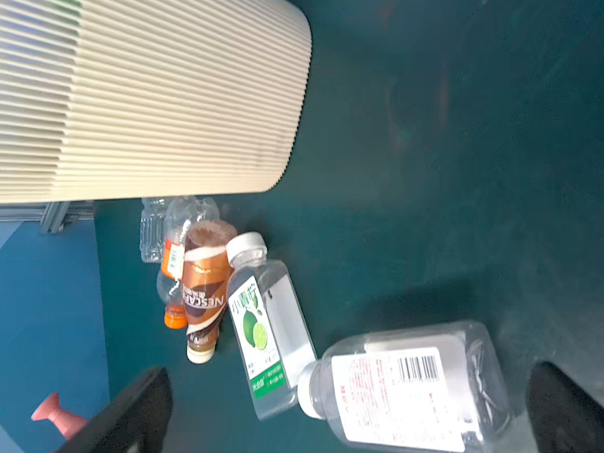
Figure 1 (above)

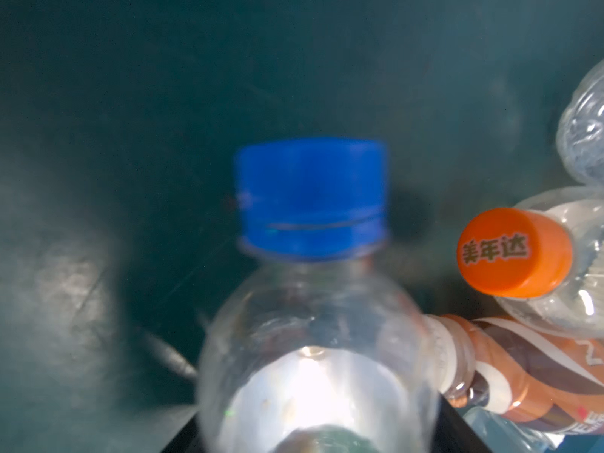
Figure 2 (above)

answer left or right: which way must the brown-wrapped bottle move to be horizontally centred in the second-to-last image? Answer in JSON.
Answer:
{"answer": "right"}
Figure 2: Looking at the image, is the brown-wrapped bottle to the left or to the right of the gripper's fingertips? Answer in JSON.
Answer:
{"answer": "right"}
